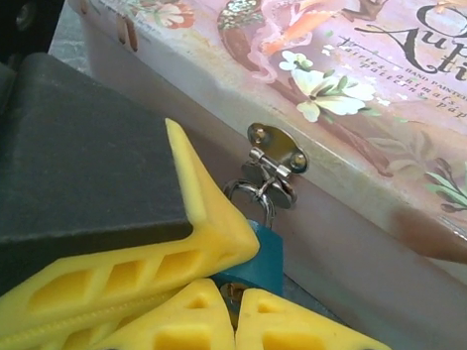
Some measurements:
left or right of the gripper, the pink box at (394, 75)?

Right.

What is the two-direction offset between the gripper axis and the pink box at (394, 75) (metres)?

0.054 m to the right and 0.040 m up.

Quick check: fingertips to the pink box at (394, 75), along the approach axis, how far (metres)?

About 0.068 m.

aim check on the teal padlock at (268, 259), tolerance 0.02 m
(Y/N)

Y.

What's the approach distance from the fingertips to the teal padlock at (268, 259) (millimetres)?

About 10 mm.

